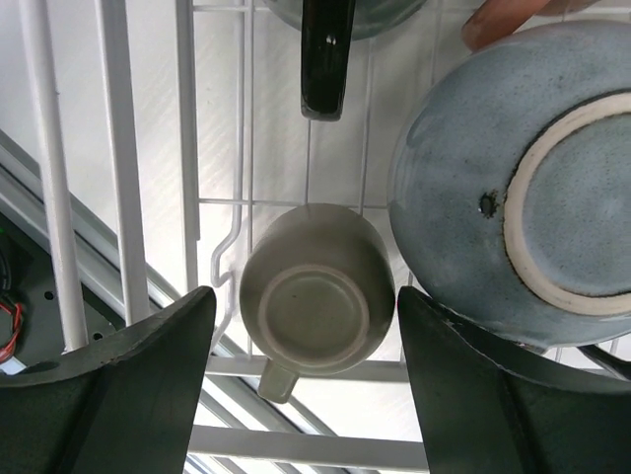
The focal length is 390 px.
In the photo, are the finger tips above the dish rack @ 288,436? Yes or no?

Yes

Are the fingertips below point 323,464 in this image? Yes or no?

No

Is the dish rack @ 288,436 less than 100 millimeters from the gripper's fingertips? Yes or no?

Yes

